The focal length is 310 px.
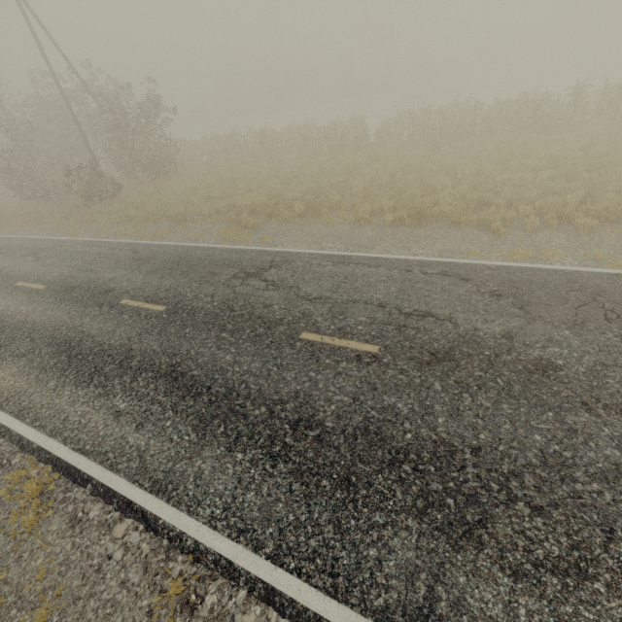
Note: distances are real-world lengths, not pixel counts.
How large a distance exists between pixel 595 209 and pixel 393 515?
31.9ft

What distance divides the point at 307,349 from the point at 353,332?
986 mm

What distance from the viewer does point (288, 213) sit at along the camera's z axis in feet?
39.8

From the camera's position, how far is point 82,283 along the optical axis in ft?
34.1

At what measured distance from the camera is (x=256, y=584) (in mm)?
3582

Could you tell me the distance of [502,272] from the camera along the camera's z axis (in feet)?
23.4

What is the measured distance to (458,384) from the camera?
4.96 metres

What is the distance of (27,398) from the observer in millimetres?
6578

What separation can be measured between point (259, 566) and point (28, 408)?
592 centimetres

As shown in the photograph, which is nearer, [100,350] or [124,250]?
[100,350]

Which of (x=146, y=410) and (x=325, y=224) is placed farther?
(x=325, y=224)

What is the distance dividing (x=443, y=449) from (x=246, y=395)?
10.7ft

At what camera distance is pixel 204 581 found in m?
3.76

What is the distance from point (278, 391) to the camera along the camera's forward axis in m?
5.49

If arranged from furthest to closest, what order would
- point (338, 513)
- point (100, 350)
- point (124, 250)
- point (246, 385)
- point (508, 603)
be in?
point (124, 250), point (100, 350), point (246, 385), point (338, 513), point (508, 603)

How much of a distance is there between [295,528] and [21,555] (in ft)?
13.0

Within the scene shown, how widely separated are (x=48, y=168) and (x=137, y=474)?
22580mm

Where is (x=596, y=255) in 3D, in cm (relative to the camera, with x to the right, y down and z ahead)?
(665, -130, 725)

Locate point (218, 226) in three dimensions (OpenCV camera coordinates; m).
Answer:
(-3.92, -3.55, 13.15)

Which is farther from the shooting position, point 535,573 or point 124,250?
point 124,250

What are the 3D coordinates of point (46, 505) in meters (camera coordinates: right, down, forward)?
(-4.14, 3.04, 4.86)

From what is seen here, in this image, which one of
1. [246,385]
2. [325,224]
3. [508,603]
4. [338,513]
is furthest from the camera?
[325,224]
